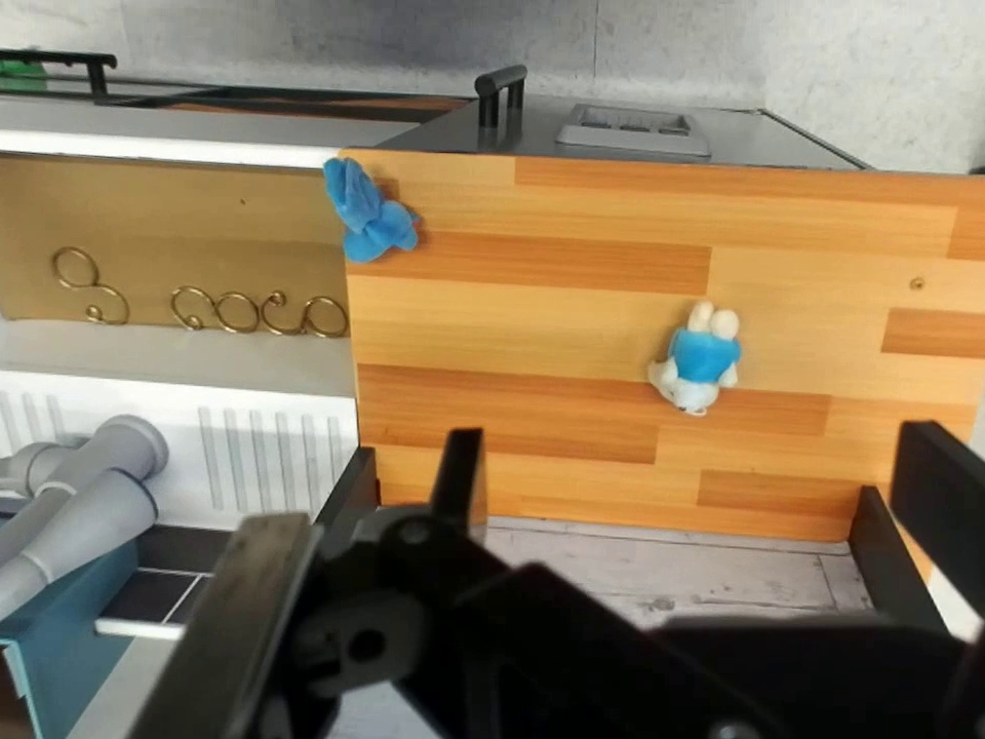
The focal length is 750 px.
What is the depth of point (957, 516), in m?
0.136
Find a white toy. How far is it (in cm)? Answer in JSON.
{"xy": [702, 357], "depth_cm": 45.7}
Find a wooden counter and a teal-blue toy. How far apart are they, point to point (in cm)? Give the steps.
Wooden counter: pixel (838, 237), depth ≈ 43.8 cm
Teal-blue toy: pixel (373, 214), depth ≈ 41.5 cm
Difference across the image ≈ 26.4 cm
Depth difference = 43.8 − 41.5 = 2.3 cm
Straight-line distance = √(difference across the image² + depth difference²) = √(26.4² + 2.3²) = 26.5 cm
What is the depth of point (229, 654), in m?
0.088
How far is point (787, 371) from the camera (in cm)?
47.3
